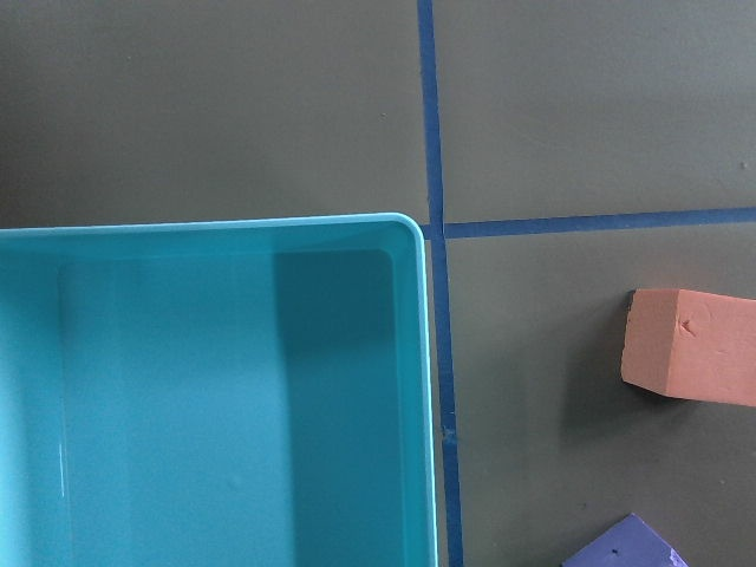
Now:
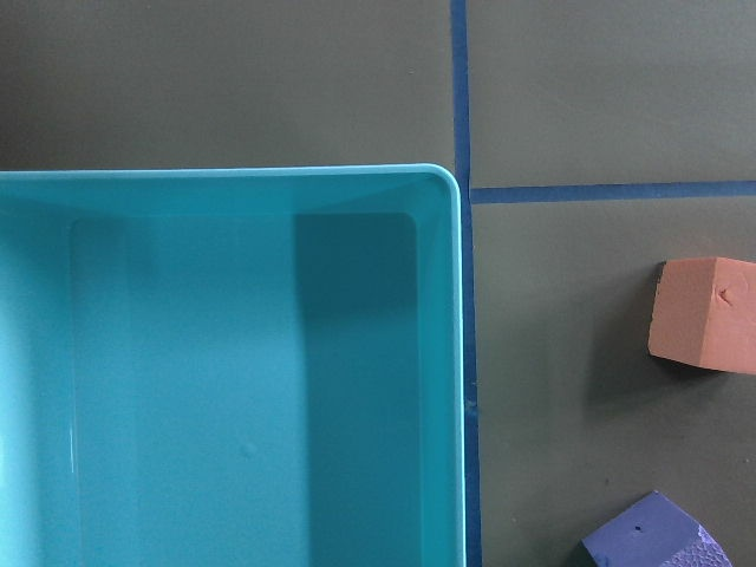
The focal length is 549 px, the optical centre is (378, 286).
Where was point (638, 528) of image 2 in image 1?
[615, 551]
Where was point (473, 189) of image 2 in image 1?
[446, 224]
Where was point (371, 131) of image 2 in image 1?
[347, 171]
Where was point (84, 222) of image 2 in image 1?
[73, 265]
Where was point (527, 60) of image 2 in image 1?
[495, 100]
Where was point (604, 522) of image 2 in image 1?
[583, 545]
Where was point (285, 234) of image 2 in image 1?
[266, 272]
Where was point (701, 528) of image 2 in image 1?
[673, 552]
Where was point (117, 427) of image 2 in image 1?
[108, 461]
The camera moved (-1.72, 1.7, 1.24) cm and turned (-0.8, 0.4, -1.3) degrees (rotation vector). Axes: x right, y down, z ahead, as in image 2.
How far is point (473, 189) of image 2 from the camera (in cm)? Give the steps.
Same point in image 1: (446, 224)
Lens distortion: small
Corrected for the turn = (446, 224) rotated by (0.8, -0.4, 1.3) degrees = (444, 218)
Disparity in x = 444 − 473 = -29 px
Pixels from centre = 444 − 378 = 66 px
Depth = (focal length × move right − pixels from centre × move ahead) ÷ disparity = (549 × (-1.72) − 66 × 1.24) ÷ (-29) = (-944.28 − 81.84) ÷ (-29) = -1026.12 ÷ (-29) = 35.4 cm
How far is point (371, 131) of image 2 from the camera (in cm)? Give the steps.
Same point in image 1: (347, 171)
Lens distortion: small
Corrected for the turn = (347, 171) rotated by (0.8, -0.4, 1.3) degrees = (346, 162)
Disparity in y = 162 − 131 = 31 px
Pixels from centre = 162 − 286 = -124 px
Depth = (focal length × move down − pixels from centre × move ahead) ÷ disparity = (549 × 1.7 − (-124) × 1.24) ÷ 31 = (933.3 − (-153.76)) ÷ 31 = 1087.06 ÷ 31 = 35.1 cm
